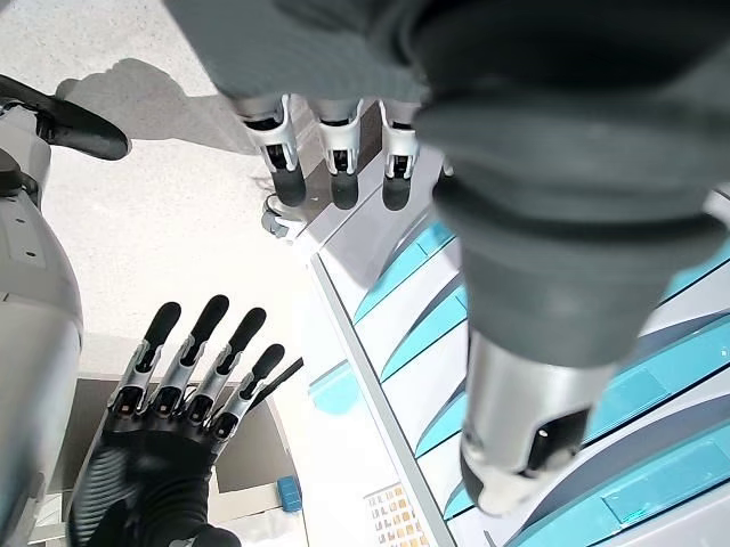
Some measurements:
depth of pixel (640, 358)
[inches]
13.4
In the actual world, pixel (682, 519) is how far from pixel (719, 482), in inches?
1.7
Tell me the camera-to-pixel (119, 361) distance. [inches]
40.6
